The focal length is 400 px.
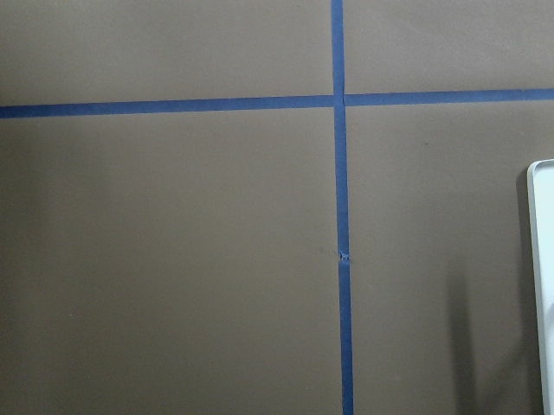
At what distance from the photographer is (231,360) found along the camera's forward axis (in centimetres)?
34.7

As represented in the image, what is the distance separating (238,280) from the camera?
344 millimetres

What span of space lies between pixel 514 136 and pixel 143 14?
1.073 feet

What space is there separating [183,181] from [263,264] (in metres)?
0.10

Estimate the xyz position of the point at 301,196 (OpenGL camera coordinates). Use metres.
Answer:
(0.021, 0.011, -0.341)

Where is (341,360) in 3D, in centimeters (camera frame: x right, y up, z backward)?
(5.6, -13.1, -35.0)

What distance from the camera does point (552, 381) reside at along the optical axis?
352 mm

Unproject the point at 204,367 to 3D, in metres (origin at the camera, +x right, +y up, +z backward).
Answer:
(-0.063, -0.136, -0.347)

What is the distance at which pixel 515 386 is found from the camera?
1.165 ft

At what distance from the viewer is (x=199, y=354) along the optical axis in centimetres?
34.6

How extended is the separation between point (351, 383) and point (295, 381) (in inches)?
1.91

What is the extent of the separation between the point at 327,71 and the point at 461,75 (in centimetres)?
11.3

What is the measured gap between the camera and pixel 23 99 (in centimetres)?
33.0

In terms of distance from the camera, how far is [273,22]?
33.2cm

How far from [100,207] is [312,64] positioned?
0.21 metres

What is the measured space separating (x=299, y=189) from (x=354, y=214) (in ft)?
0.17

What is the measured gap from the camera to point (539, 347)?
353mm

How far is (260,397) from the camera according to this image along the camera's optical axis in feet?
1.15
